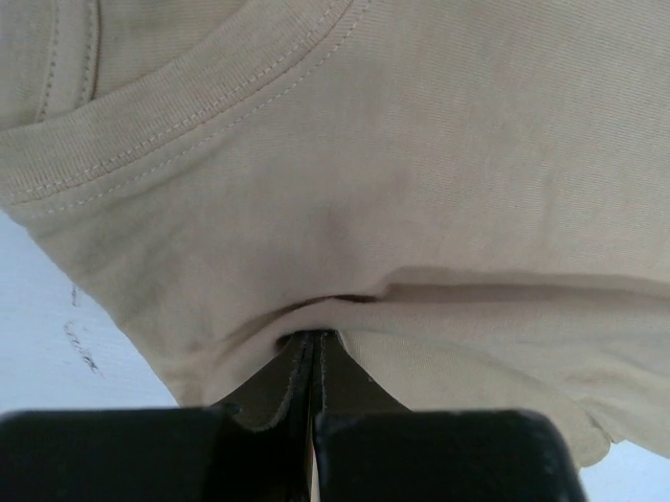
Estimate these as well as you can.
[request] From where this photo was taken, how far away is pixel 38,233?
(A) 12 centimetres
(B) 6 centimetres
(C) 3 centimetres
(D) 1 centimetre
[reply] (A) 12 centimetres
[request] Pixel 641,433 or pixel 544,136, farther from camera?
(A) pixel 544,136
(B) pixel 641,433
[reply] (B) pixel 641,433
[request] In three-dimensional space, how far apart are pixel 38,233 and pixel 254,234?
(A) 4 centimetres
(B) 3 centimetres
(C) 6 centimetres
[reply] (C) 6 centimetres
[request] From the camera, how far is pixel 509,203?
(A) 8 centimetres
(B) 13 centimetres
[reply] (B) 13 centimetres
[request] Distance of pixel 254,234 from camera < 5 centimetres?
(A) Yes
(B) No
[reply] (B) No
